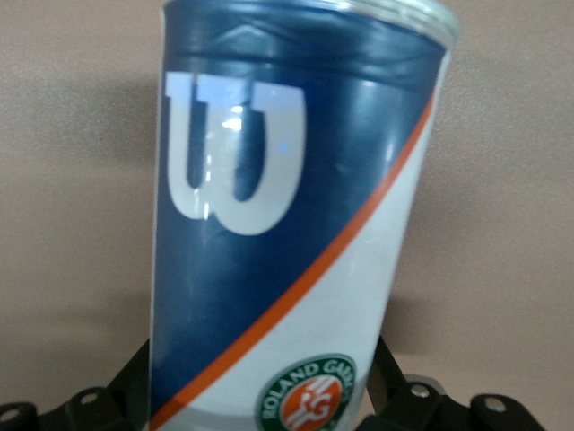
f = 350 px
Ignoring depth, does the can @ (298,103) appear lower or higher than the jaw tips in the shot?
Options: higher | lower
higher
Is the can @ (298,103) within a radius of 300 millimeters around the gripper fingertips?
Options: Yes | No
Yes
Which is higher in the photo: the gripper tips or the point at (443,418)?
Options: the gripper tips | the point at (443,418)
the gripper tips
